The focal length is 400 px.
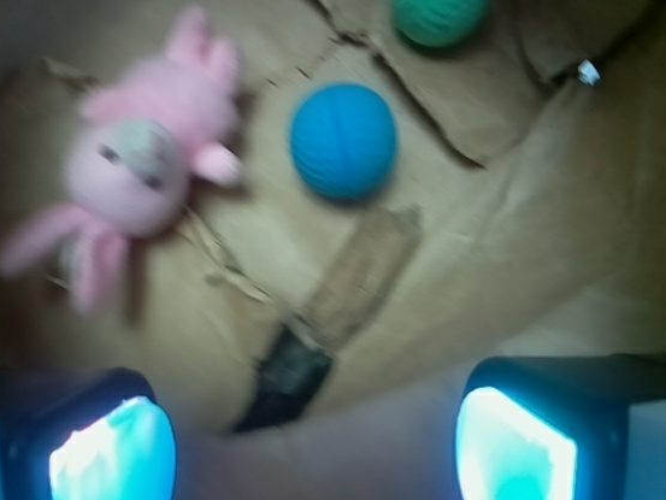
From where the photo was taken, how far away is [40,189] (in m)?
0.139

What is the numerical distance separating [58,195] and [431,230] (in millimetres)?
147

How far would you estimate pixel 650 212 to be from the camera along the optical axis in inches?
6.75

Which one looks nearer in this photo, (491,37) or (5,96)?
(5,96)

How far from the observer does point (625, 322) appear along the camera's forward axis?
0.558ft

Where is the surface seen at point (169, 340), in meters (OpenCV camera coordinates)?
(-0.059, 0.033, 0.139)

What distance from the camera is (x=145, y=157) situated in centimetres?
11.2

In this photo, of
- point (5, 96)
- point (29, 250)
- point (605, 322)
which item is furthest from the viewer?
point (605, 322)

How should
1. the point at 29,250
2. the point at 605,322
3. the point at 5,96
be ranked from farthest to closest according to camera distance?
the point at 605,322 → the point at 5,96 → the point at 29,250

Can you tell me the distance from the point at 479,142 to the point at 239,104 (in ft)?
0.333

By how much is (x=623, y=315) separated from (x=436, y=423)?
9.4 cm

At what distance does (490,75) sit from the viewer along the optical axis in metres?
0.177

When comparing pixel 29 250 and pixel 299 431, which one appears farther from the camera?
pixel 299 431

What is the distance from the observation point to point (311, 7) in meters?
0.171

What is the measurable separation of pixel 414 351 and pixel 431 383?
0.014 metres

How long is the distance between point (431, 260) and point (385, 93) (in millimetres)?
73

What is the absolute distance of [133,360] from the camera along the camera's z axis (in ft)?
0.445

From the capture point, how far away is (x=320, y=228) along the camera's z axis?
0.158m

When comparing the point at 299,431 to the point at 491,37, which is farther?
the point at 491,37

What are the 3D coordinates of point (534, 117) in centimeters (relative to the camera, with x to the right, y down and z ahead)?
(8.8, -5.8, 17.7)

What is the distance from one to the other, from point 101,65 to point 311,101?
93 mm

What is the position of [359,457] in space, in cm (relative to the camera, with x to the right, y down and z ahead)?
(1.0, 7.7, 14.6)

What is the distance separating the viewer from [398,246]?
15.2 centimetres
